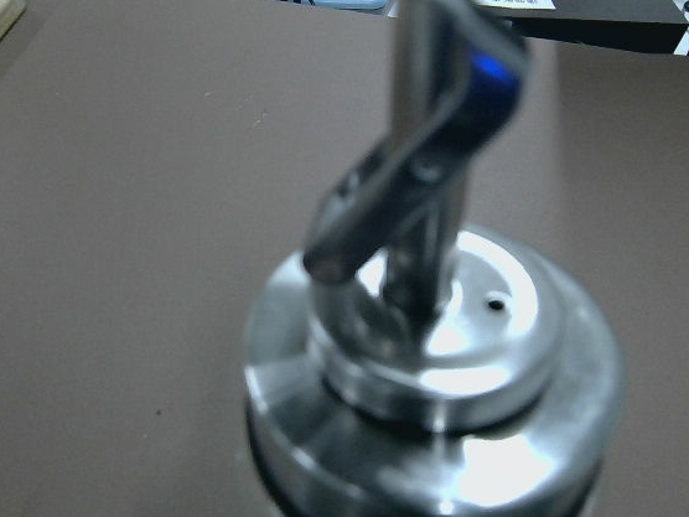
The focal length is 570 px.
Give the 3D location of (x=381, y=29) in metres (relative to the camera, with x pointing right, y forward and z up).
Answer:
(0.028, 0.442, 0.177)

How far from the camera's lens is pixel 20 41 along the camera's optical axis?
0.404 metres

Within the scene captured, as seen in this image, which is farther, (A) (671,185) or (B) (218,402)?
(A) (671,185)

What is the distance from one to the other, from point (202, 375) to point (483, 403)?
0.585 ft

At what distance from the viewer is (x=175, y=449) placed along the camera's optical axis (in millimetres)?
241

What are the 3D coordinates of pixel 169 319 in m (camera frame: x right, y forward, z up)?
(-0.085, 0.278, -0.029)

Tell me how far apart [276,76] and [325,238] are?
0.313m

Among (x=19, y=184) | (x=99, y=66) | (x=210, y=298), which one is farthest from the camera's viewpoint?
(x=99, y=66)

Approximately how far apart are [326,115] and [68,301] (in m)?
0.194

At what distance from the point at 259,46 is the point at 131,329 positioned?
24.1cm

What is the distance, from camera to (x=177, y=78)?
1.279ft

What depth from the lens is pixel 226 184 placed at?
0.334m

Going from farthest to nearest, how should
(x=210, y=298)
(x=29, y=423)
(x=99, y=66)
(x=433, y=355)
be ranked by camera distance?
(x=99, y=66)
(x=210, y=298)
(x=29, y=423)
(x=433, y=355)

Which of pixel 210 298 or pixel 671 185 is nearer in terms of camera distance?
pixel 210 298

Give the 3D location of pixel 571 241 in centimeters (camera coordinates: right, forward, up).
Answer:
(12.9, 32.5, 1.0)

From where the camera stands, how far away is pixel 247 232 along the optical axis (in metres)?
0.314

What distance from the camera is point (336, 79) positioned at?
1.314ft

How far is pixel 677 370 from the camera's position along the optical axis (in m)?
0.279

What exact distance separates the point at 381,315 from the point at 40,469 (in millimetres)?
187

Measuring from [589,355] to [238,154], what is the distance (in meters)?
0.266

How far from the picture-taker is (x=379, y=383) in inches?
4.45

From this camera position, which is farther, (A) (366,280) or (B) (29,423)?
(B) (29,423)

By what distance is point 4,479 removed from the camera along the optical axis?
0.229m
